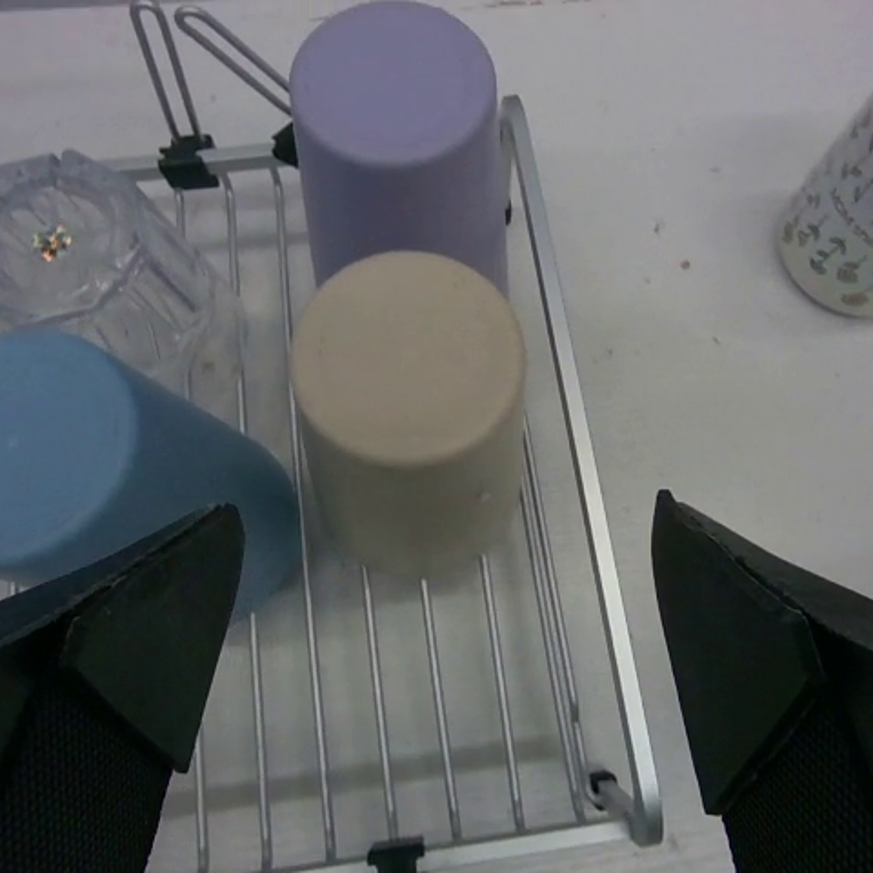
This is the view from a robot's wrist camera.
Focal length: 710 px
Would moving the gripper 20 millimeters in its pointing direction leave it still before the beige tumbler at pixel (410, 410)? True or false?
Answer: True.
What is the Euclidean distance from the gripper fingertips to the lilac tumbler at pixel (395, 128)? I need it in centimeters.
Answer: 12.3 centimeters.
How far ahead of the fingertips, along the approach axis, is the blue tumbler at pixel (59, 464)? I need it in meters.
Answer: 0.027 meters.
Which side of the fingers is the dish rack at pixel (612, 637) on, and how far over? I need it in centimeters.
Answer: Right: 5.2 centimeters.
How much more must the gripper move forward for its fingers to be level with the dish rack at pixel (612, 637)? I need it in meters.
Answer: 0.027 meters.
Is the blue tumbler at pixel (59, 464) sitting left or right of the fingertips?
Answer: Left.
